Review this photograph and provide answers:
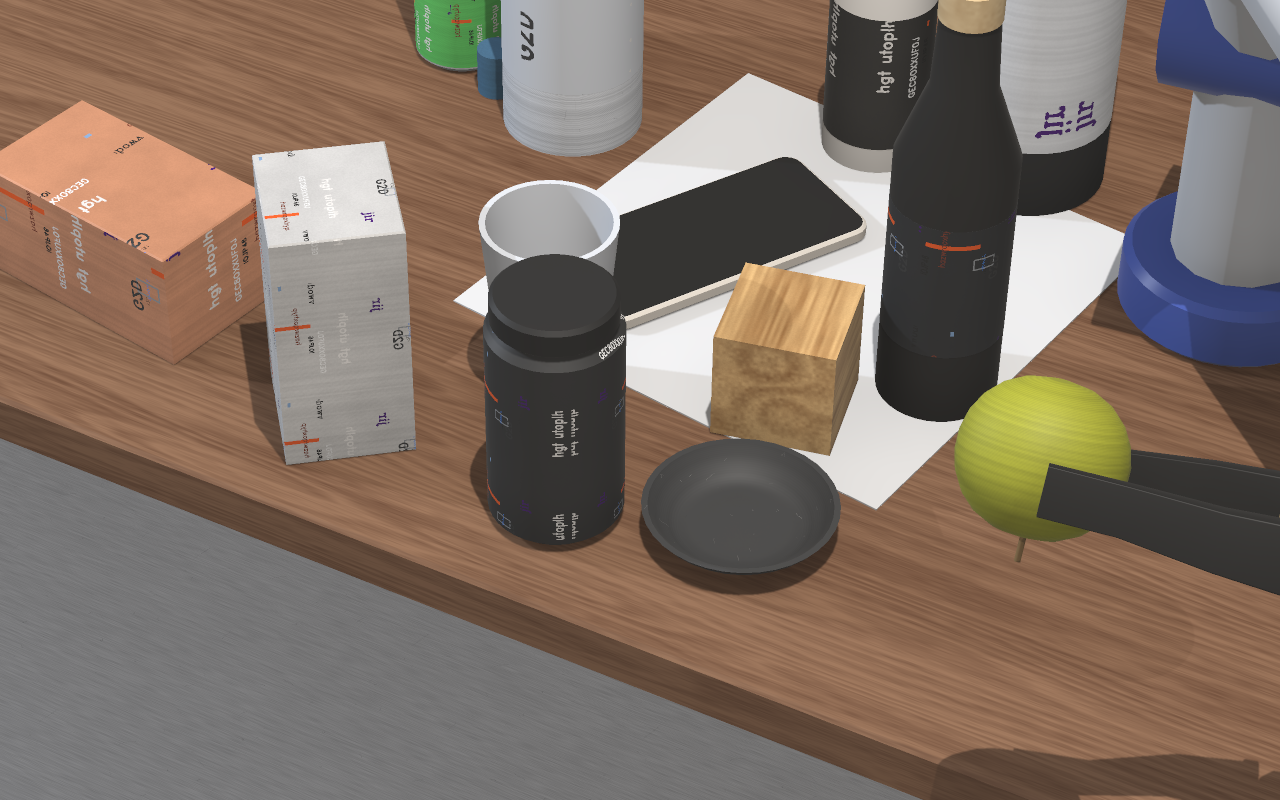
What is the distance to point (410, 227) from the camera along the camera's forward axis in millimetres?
1610

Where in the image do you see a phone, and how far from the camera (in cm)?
(727,234), 159.3 cm

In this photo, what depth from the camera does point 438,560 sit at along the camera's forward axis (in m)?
1.42

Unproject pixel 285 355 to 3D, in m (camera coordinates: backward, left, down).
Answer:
(-1.423, 0.163, -0.021)

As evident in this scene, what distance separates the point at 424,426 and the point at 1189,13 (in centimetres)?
41.1

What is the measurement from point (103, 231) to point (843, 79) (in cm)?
39.7

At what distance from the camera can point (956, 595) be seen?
140.3 cm

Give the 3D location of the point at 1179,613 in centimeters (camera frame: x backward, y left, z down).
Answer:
(-139.6, -24.4, 9.7)

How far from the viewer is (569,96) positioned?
163.4cm

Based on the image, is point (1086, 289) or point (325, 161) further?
point (1086, 289)

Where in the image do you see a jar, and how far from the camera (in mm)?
(555, 399), 1361 mm

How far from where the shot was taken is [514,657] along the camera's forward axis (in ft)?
8.32

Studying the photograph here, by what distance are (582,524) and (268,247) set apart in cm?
19.1

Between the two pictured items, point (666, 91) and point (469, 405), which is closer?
point (469, 405)

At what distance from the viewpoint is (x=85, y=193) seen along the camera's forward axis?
152.0 cm

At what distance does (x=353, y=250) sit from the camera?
54.79 inches

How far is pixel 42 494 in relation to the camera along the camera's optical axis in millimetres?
2682

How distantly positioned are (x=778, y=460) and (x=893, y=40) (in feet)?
0.87
